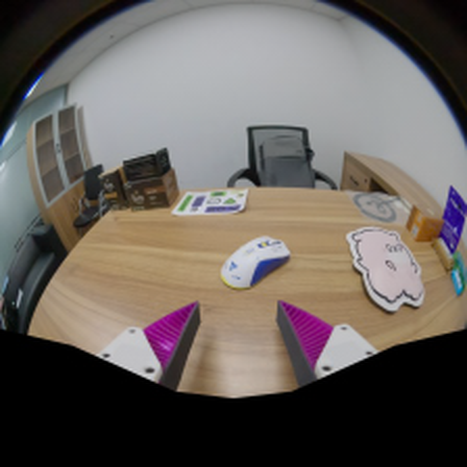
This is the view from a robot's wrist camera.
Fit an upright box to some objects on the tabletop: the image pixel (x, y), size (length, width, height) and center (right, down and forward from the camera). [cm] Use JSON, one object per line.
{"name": "white blue computer mouse", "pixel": [253, 261], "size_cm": [11.4, 5.1, 3.5], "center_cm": [3.6, 4.7, 28.8]}

